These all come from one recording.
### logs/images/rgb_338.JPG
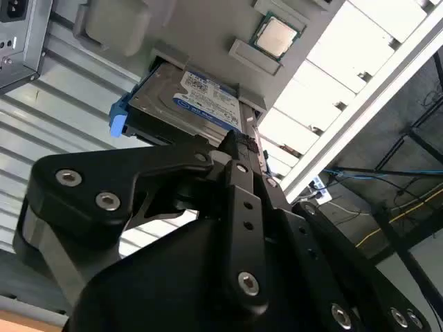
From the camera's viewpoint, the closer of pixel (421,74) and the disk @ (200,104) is the disk @ (200,104).
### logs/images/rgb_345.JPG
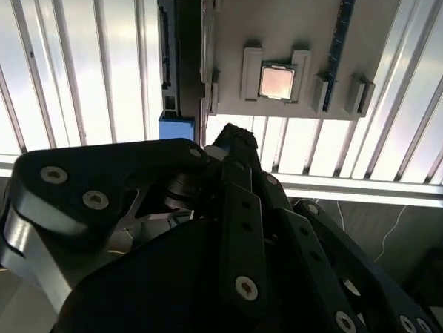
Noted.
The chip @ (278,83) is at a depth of 29.7 cm.
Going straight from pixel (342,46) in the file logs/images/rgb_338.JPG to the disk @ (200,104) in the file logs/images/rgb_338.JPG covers 18.0 cm.
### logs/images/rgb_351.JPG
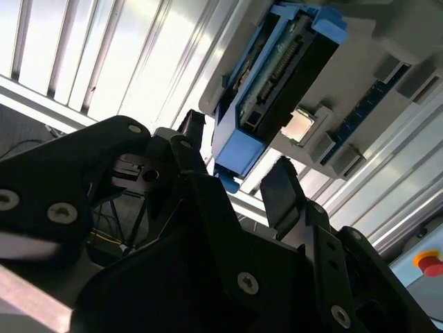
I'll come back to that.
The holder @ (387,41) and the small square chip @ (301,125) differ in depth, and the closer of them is the holder.
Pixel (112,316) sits 5.3 cm from the camera.
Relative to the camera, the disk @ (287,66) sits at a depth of 14.6 cm.
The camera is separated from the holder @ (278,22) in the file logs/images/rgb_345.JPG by 27.5 cm.
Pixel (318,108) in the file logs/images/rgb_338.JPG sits 32.7 cm from the camera.
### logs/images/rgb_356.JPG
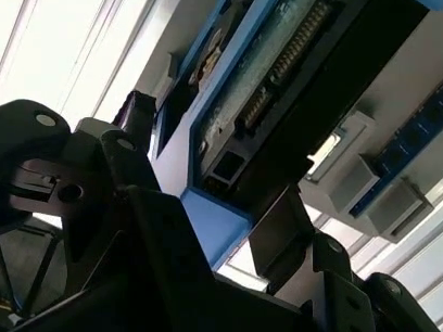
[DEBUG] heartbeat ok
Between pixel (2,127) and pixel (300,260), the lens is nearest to pixel (2,127).
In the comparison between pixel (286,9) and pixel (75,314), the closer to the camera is pixel (75,314).
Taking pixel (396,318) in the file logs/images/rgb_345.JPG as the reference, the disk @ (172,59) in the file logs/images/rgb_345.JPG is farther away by 7.3 cm.
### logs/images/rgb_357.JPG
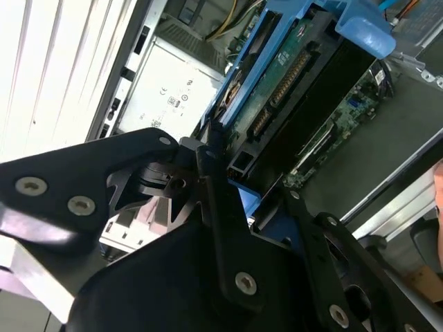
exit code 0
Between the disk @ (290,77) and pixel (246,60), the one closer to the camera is the disk @ (290,77).
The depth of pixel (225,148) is 13.5 cm.
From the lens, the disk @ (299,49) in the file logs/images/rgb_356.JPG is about 10.6 cm away.
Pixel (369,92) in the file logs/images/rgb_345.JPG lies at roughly 28.8 cm from the camera.
